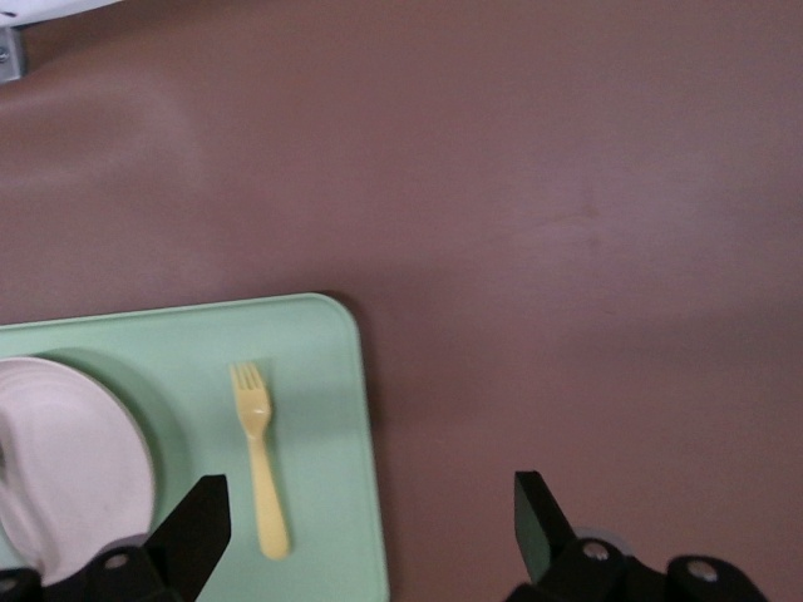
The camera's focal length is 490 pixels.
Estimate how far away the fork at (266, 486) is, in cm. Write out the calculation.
Actual size ≈ 15.7 cm
Opposite edges: (246, 363), (279, 558)
Size in the image = √((279 − 246)² + (558 − 363)²) = 198 px
Distance from the camera = focal length × actual size ÷ size in the image = 490 × 15.7 ÷ 198 = 38.9 cm
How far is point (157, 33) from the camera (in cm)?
35.2
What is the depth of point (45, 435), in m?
0.38
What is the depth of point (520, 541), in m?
0.14
